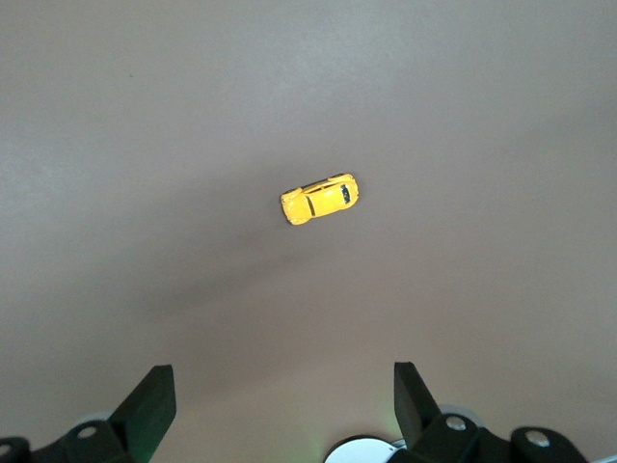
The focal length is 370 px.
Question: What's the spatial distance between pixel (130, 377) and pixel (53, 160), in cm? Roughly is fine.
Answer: about 35 cm

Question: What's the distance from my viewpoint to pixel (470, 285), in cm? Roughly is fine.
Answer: about 59 cm

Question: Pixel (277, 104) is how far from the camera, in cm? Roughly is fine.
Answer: about 49 cm

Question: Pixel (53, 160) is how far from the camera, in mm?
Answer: about 488 mm

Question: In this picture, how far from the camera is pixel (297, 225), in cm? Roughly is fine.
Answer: about 54 cm

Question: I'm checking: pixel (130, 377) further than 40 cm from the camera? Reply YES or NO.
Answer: YES

